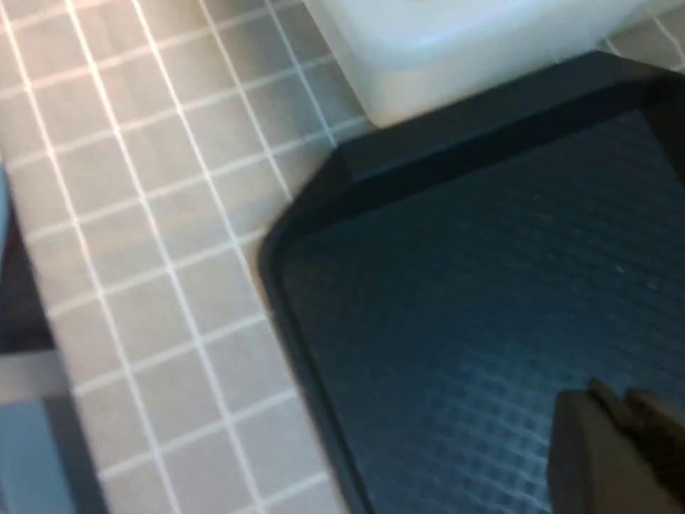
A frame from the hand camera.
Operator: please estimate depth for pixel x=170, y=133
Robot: That's 15.9 inches.
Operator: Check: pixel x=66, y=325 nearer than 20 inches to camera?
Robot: Yes
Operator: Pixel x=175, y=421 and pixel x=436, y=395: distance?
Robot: They're about 5.5 inches apart.
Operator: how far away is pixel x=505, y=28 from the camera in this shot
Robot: 10.6 inches.
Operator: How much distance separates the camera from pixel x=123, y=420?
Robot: 13.7 inches, roughly.
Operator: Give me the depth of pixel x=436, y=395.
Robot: 13.7 inches, roughly.
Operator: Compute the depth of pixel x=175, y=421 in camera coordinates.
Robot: Approximately 13.7 inches.
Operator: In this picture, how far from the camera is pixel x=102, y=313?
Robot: About 14.4 inches.
